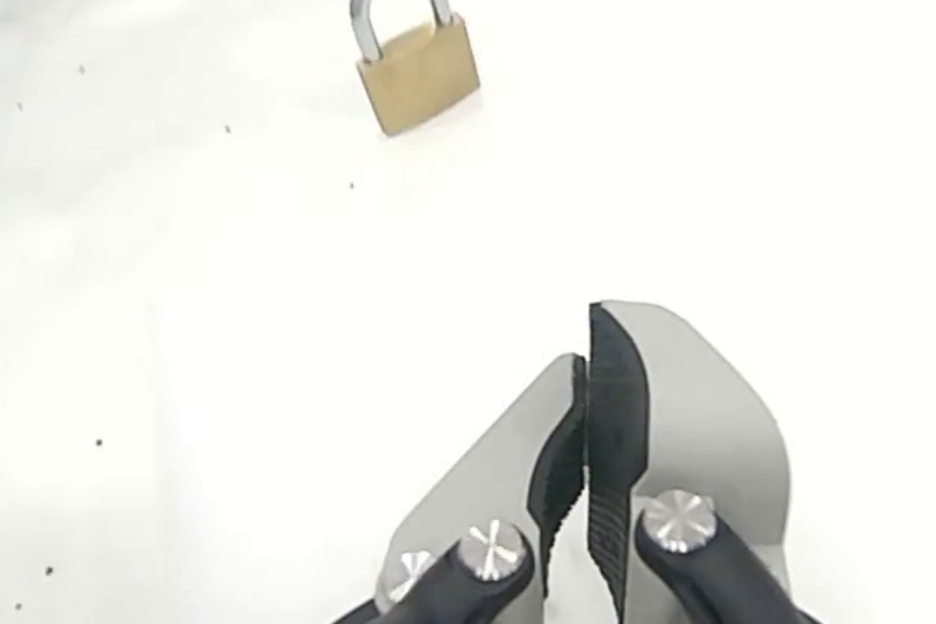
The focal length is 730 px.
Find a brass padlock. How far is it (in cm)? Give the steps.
Location: (415, 73)
Edges: (361, 55), (459, 16)
Size in the image = sqrt((459 - 361)**2 + (55 - 16)**2) = 105 px
Real size ~ 4.0 cm
Depth = focal length * real size / size in the image = 730 * 4.0 / 105 = 27.8 cm
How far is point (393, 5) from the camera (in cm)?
33.8
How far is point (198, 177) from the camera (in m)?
0.290
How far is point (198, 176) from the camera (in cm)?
29.0
